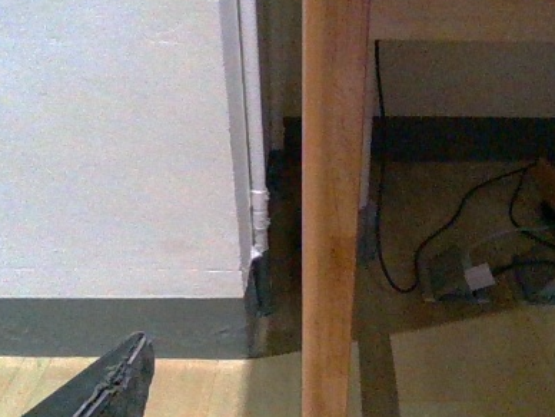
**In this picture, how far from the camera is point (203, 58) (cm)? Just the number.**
63.1

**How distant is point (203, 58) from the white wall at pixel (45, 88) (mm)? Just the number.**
176

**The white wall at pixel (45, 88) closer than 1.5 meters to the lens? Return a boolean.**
true

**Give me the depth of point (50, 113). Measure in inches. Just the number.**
26.1

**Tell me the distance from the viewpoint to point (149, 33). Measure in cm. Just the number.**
61.7

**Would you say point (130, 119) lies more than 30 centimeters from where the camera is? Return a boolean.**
true

